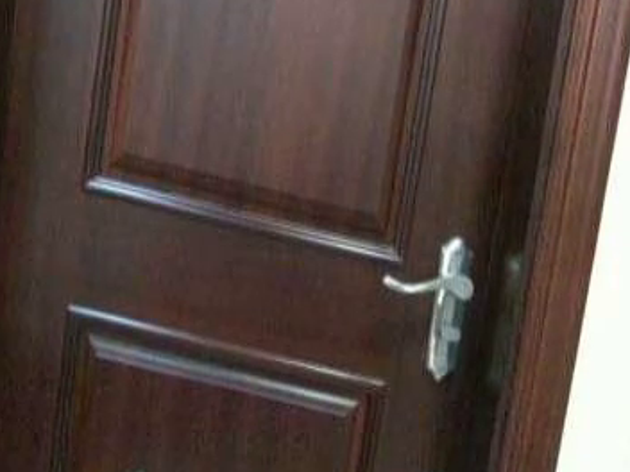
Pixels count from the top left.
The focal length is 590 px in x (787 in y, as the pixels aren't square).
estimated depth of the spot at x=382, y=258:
0.808 m
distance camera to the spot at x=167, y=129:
0.775 m
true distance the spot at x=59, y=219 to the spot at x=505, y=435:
0.605 m
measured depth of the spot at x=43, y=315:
0.755 m
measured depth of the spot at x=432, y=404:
0.819 m
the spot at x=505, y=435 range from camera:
0.729 m
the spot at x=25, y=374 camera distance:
0.753 m
